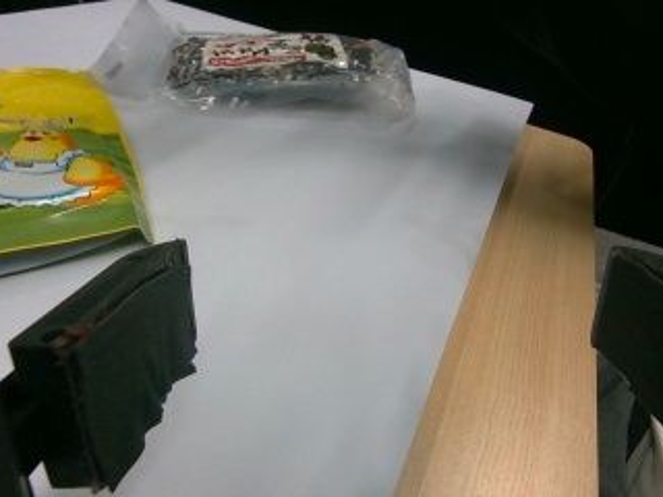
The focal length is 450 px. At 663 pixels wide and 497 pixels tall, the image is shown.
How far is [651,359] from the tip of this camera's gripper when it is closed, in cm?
5.7

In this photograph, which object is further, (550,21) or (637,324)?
(550,21)

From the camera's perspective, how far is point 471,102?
0.441 meters

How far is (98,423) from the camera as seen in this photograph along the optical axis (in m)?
0.065

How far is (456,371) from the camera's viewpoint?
209 millimetres

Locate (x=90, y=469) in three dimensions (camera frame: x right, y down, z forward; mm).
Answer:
(-34, 31, 64)

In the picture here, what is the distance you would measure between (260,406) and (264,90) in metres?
0.256

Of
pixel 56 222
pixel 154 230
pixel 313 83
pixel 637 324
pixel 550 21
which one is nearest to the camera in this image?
pixel 637 324

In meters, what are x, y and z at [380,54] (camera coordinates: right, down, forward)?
(0.043, -0.171, 0.394)

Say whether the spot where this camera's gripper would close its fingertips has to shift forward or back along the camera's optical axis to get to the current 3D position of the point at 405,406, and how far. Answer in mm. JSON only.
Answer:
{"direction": "forward", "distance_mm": 58}

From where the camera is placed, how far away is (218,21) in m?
0.537

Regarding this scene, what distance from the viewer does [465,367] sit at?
21.1 centimetres

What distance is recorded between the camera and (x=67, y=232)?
0.646 ft

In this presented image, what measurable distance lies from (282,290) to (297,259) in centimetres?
2.4

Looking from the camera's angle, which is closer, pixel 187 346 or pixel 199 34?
pixel 187 346

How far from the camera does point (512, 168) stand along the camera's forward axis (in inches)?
15.05

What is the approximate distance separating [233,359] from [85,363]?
0.387 ft

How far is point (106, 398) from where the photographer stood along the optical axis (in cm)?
6.7

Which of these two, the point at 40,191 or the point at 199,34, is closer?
the point at 40,191

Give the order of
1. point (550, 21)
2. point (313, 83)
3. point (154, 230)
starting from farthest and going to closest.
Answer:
1. point (313, 83)
2. point (550, 21)
3. point (154, 230)

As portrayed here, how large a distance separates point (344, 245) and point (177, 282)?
158 millimetres

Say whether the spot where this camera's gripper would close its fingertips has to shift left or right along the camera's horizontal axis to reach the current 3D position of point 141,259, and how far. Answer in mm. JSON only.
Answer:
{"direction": "left", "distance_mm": 50}

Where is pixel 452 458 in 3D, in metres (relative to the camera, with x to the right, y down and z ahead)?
(0.048, 0.083, 0.175)

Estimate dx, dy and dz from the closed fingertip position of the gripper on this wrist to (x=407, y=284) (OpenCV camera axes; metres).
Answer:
(0.023, 0.011, 0.111)

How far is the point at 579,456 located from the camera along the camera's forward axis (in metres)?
0.182

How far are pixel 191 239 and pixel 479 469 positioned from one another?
0.166m
